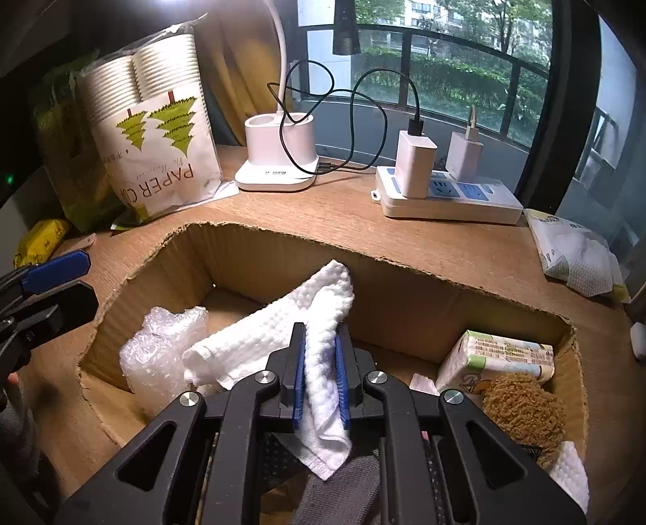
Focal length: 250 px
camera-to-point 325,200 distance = 27.5 cm
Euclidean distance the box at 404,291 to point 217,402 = 9.9 cm
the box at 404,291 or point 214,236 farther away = point 214,236
